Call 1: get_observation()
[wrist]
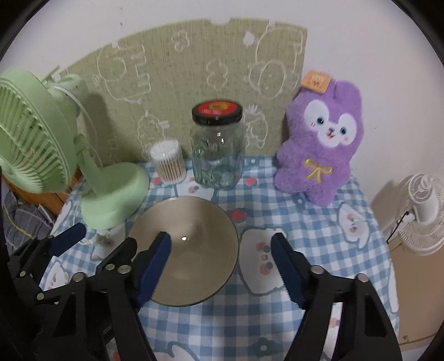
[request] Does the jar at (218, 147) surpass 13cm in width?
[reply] nope
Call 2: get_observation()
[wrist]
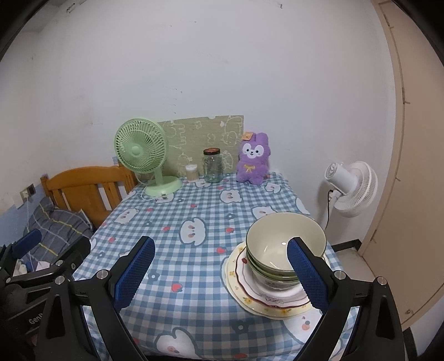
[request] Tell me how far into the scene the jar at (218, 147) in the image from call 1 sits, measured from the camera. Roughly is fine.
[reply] 23cm
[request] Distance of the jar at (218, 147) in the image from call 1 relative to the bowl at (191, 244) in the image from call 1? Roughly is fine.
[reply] 13cm
